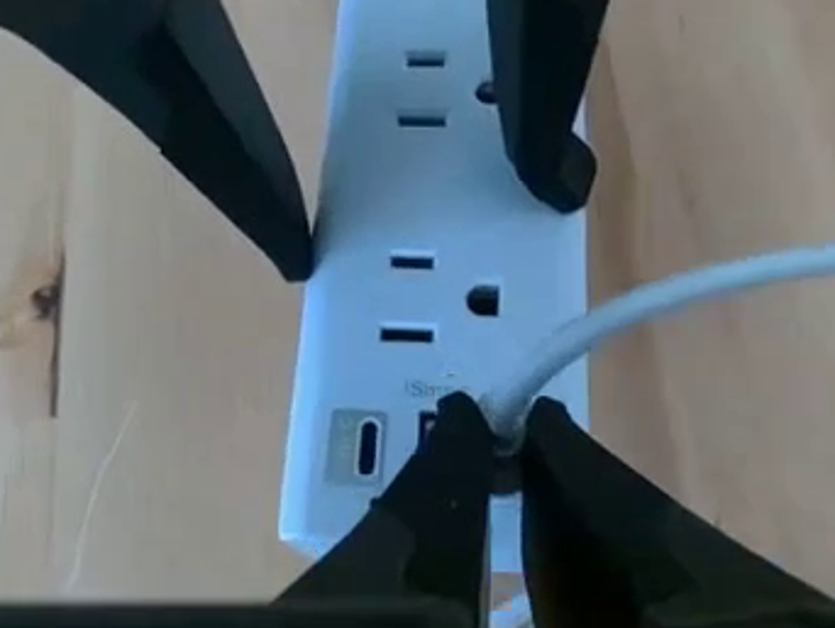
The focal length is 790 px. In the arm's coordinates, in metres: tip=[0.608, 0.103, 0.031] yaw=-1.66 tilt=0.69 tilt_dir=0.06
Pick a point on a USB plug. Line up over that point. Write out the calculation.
USB plug: pixel (506, 421)
Going straight down, the gripper lands at: (512, 467)
Gap right in the picture ≈ 0.000 m
Gap up in the picture ≈ 0.000 m
Picture right, in the arm's axes = (cos(yaw), sin(yaw)) = (cos(-1.66), sin(-1.66)) = (-0.089, -0.996)
Picture up, in the arm's axes = (-sin(yaw), cos(yaw)) = (0.996, -0.089)
Move = gap right × picture right + gap up × picture up = 0.000 × (-0.089, -0.996) + 0.000 × (0.996, -0.089) = (0.000, 0.000) m
New position = tip + move = (0.608, 0.103) + (0.000, 0.000) = (0.608, 0.103) m
Distance to move = √(0.000² + 0.000²) = 0.000 m
Already lined up (within 0.02 m)? 0.000 < 0.02, so yes
